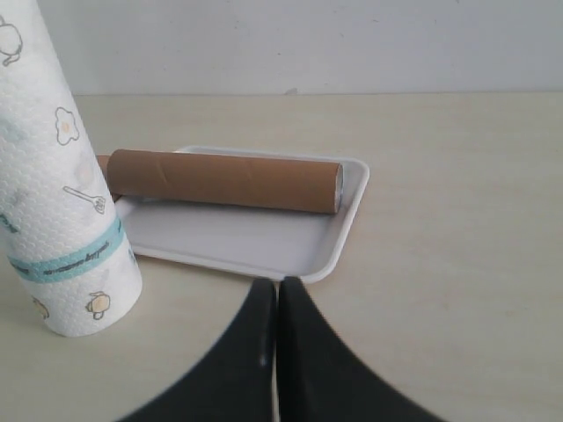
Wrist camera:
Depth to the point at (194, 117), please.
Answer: 27.4 inches
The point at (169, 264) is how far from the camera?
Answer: 16.1 inches
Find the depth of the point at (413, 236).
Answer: 15.6 inches
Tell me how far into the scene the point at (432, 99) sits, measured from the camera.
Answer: 24.9 inches
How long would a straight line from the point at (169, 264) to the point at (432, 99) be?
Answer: 17.5 inches
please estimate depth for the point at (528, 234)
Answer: 15.0 inches
